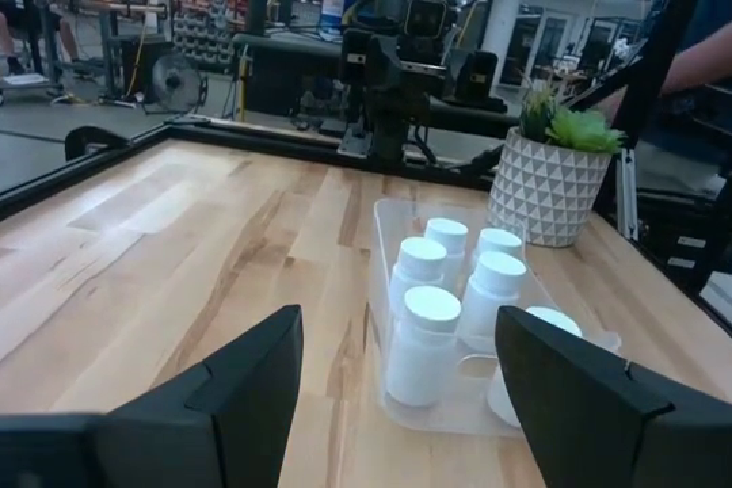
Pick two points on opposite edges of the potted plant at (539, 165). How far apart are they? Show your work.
Actual size ~ 14.9 cm
Edge pixels: (502, 148), (597, 192)
Apparent size = sqrt((597 - 502)**2 + (192 - 148)**2) = 105 px
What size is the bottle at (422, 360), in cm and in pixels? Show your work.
Actual size ~ 7.6 cm
Edge pixels: (413, 405), (437, 288)
Apparent size = sqrt((437 - 413)**2 + (405 - 288)**2) = 119 px
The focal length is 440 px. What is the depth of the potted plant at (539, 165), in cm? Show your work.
Depth = focal length * actual size / apparent size = 440 * 14.9 / 105 = 62.4 cm
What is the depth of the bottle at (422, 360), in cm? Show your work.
Depth = focal length * actual size / apparent size = 440 * 7.6 / 119 = 28.1 cm
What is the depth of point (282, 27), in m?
1.28
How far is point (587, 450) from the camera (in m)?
0.07
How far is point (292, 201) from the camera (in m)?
0.60
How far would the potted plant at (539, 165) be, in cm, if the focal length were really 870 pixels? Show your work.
Depth = focal length * actual size / apparent size = 870 * 14.9 / 105 = 123.5 cm
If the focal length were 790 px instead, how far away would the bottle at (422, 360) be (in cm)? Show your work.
Depth = focal length * actual size / apparent size = 790 * 7.6 / 119 = 50.5 cm
